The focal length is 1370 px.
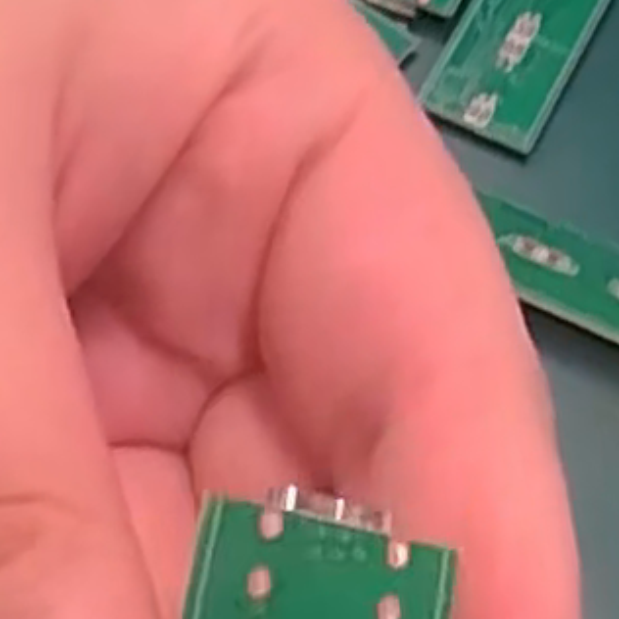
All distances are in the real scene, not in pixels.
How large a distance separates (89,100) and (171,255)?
1.4cm

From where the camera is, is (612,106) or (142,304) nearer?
(142,304)

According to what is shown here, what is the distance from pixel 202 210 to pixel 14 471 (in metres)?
0.030

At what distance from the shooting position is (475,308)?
103 mm

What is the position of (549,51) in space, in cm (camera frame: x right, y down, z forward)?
(3.4, -3.7, 19.5)

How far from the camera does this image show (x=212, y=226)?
10.7 cm

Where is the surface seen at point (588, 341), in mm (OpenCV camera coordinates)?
(35, 4, 173)

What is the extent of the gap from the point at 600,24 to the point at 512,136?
0.077 ft

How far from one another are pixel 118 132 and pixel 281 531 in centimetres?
3.5

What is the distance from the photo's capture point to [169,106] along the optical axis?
0.106 meters

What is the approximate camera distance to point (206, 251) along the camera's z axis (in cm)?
10.8

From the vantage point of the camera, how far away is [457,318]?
101 millimetres

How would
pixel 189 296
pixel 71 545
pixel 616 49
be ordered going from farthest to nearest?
1. pixel 616 49
2. pixel 189 296
3. pixel 71 545

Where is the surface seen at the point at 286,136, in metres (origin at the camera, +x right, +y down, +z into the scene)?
(-0.002, -0.013, 0.104)

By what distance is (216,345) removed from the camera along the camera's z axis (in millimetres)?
112

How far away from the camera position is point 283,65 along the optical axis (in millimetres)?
105

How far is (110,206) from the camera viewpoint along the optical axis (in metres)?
0.107

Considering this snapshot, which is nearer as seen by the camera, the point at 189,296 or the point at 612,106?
the point at 189,296

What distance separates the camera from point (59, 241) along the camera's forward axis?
0.344 ft

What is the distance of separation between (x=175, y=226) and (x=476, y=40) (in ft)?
0.321

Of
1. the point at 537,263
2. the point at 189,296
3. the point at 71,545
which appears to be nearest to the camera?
the point at 71,545

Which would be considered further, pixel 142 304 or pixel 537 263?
pixel 537 263

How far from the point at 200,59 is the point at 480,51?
96 millimetres
